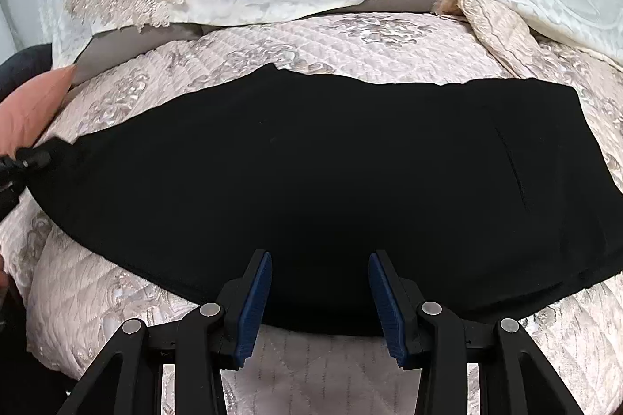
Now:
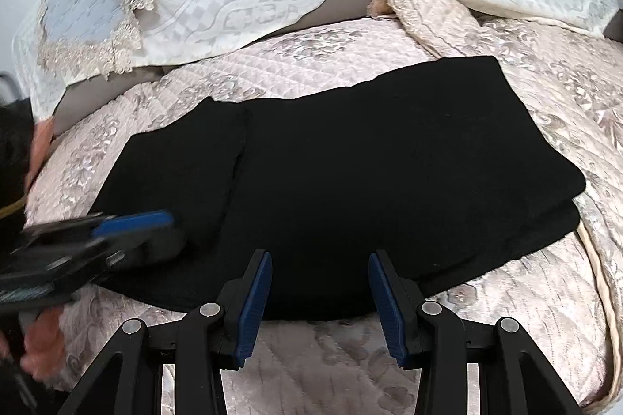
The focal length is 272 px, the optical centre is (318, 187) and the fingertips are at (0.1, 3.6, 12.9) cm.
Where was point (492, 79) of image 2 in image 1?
[571, 109]
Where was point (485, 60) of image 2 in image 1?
[567, 90]
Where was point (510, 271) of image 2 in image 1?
[579, 298]
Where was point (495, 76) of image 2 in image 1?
[574, 107]
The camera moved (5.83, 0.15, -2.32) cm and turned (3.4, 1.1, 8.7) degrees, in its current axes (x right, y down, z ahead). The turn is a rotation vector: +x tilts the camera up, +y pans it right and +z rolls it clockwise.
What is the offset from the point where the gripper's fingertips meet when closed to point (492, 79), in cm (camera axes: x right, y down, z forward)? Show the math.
Match in image 1: (571, 109)
Lens distortion: too large to triangulate
Depth by eye ≈ 17.9 cm
Right of the camera ≈ 14.5 cm
Down from the camera ≈ -9.0 cm
From the fingertips = (right, down, depth) − fingertips = (14.5, -9.0, 17.9) − (0.1, 3.6, 12.9) = (14.4, -12.6, 5.0) cm
Would the fingertips close on that exact spot? no
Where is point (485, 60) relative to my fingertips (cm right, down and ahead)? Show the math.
Match in image 1: (567, 90)
Lens distortion: too large to triangulate
Depth by eye ≈ 18.8 cm
Right of the camera ≈ 14.7 cm
Down from the camera ≈ -11.2 cm
From the fingertips = (right, down, depth) − fingertips = (14.7, -11.2, 18.8) − (0.1, 3.6, 12.9) = (14.6, -14.8, 5.9) cm
Would the fingertips close on that exact spot? no
